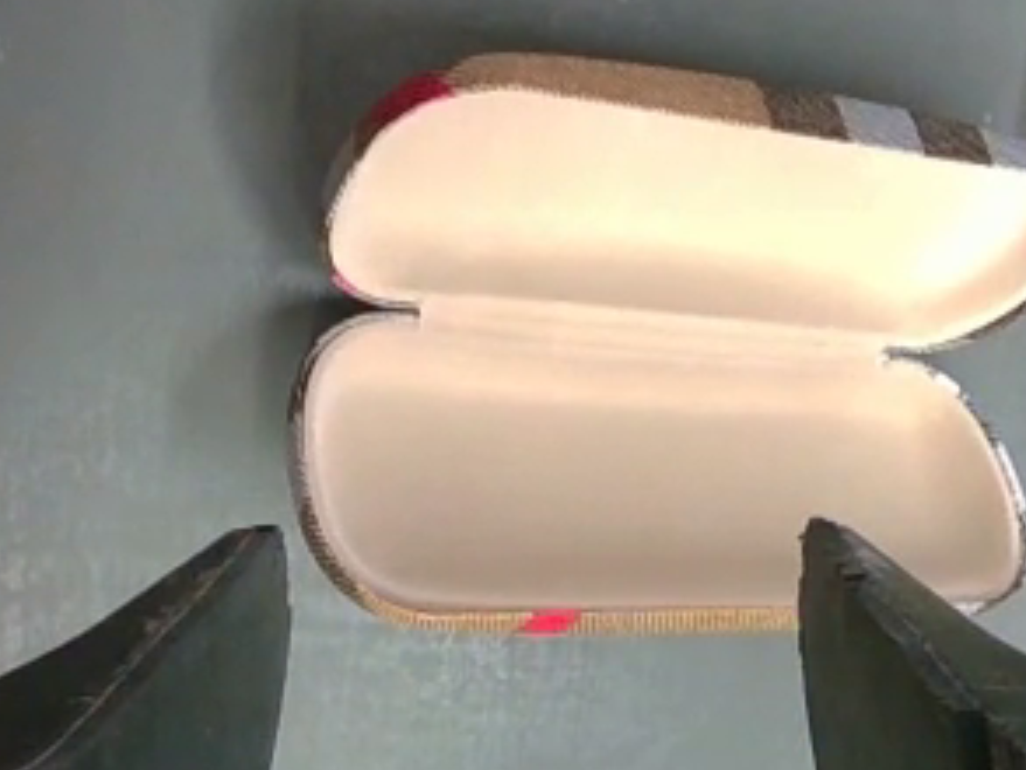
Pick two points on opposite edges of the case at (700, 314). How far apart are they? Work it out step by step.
Actual span ≈ 9.9 cm
Endpoints: (661, 630), (730, 78)
Span in pixels = √((730 - 661)² + (630 - 78)²) = 556 px
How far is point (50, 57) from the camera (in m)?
0.23
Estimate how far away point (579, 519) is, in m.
0.26
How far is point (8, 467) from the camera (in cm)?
24.2
